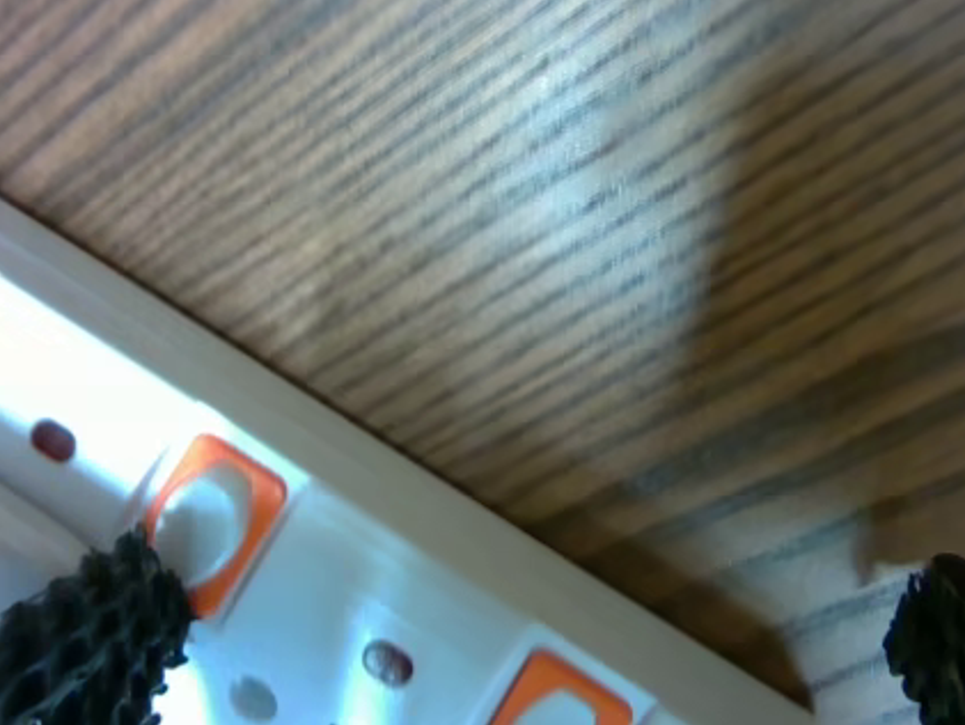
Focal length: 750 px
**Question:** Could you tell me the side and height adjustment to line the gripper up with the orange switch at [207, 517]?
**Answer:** left by 0.047 m; up by 0.005 m

